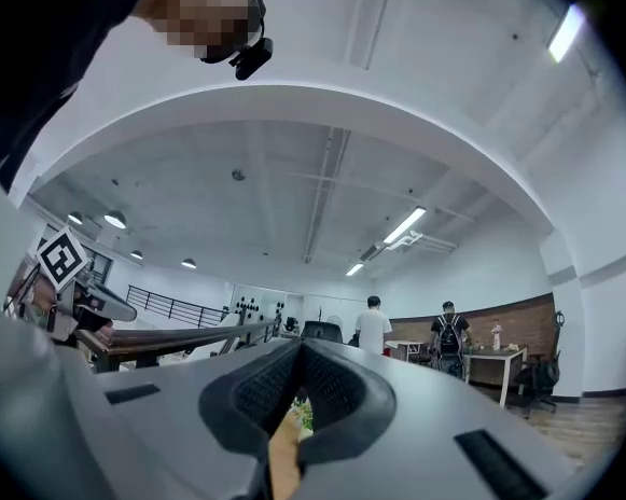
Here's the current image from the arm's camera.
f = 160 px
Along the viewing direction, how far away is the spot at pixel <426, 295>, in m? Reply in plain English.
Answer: 3.58 m.
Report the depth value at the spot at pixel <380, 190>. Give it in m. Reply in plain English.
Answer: Looks like 2.30 m.
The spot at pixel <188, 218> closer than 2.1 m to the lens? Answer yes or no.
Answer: no
